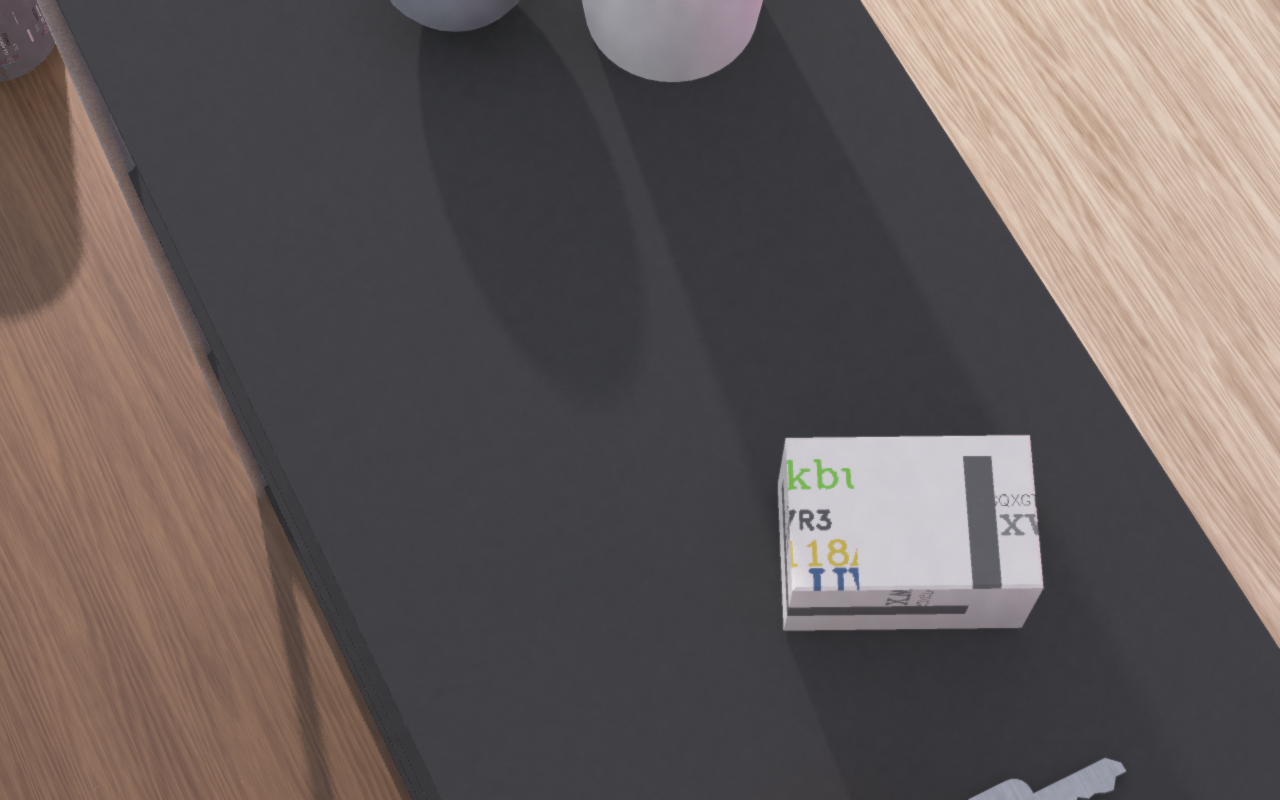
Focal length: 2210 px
The distance separating pixel (391, 751) and the box at (908, 532) is roughly 55.2cm.
In this image, the depth of pixel (251, 478) is roughly 108.3cm.
Measured from the camera, pixel (1086, 134) is 194.1cm away.
The box at (908, 532) is at a depth of 54.0cm.
